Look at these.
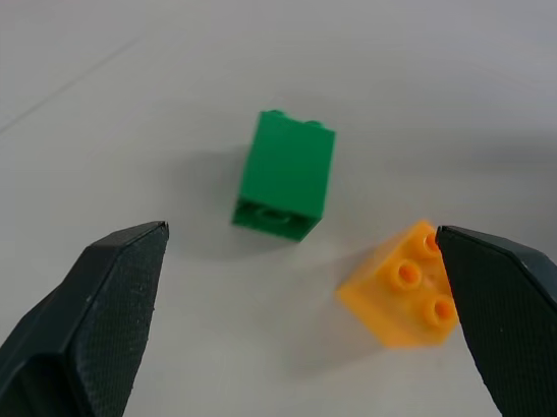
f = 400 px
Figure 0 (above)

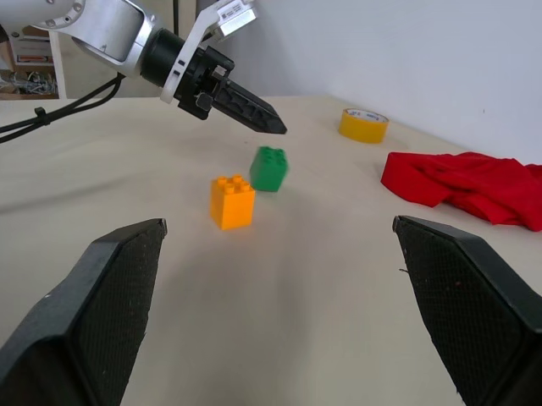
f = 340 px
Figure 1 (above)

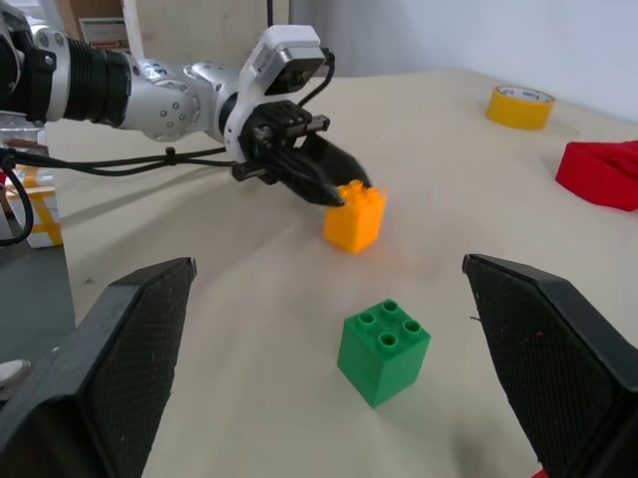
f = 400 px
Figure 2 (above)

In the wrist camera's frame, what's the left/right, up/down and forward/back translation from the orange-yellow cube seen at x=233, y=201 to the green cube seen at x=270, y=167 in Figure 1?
right: 0.033 m, up: 0.034 m, forward: 0.036 m
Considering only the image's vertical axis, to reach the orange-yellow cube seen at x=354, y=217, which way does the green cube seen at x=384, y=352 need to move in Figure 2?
up
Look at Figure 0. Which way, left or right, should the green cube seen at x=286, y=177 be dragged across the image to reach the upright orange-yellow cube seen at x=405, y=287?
right
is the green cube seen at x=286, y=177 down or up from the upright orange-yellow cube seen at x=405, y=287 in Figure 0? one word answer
up
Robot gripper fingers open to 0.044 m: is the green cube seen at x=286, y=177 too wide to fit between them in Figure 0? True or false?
false
